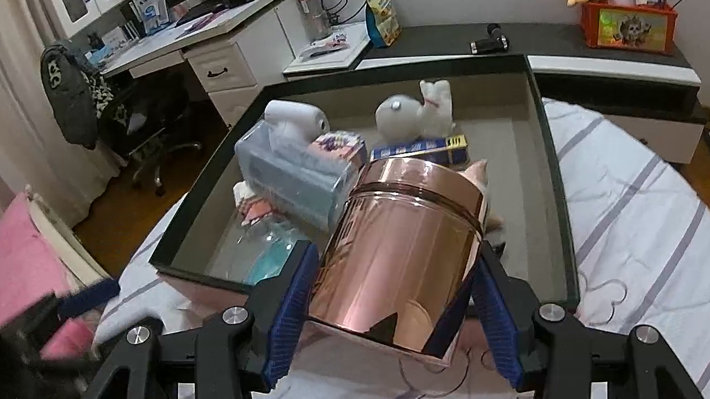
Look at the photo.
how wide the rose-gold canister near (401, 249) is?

approximately 1.6 inches

